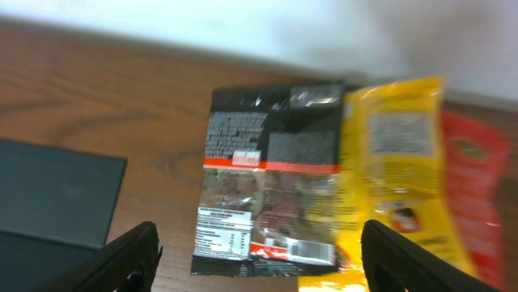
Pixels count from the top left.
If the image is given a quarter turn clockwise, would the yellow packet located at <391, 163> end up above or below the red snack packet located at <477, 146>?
Above
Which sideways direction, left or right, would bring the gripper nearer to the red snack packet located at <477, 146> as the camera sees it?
Right
